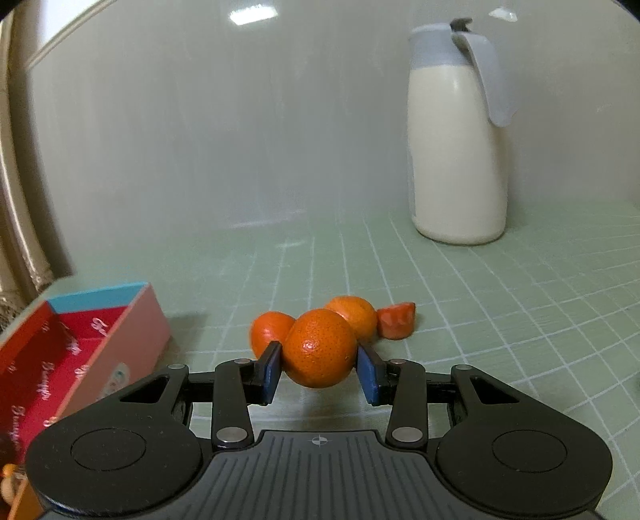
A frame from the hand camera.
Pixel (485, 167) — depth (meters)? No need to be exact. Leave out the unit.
0.27
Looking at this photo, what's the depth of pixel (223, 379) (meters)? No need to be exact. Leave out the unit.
0.09
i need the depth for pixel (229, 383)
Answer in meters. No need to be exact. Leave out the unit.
0.09
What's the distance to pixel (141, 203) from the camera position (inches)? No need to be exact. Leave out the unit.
18
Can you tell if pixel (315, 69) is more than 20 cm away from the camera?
Yep
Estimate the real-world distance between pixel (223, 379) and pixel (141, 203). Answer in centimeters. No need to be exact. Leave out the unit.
49
